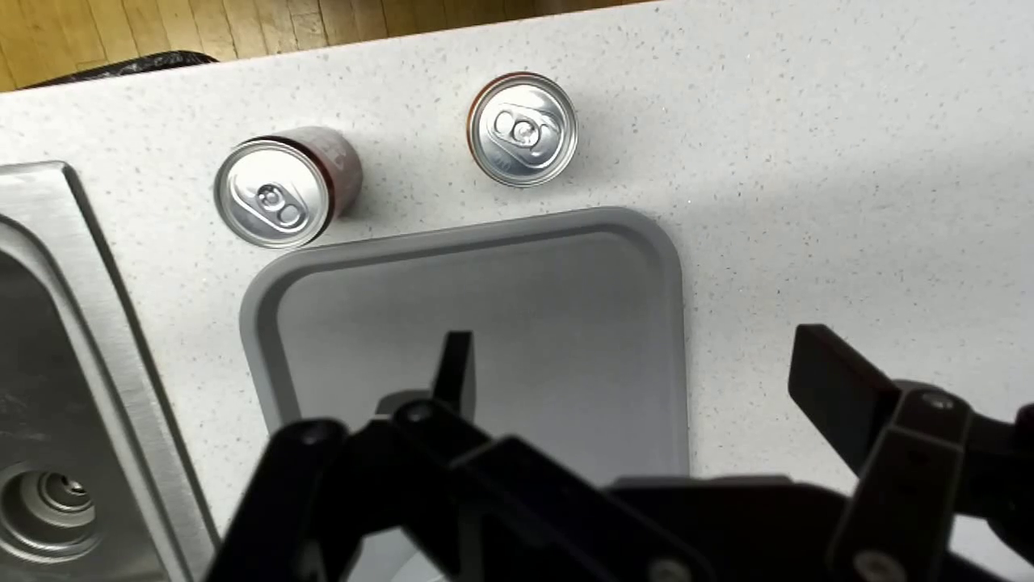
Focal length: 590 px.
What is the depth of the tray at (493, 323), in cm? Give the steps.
True size ≈ 31.2 cm
Edge pixels: (258, 389), (683, 335)
Apparent size = √((683 − 258)² + (389 − 335)²) = 428 px
Depth = focal length × true size / apparent size = 590 × 31.2 / 428 = 43.0 cm
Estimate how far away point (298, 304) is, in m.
0.414
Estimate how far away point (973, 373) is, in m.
0.495
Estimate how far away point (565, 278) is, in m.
0.428
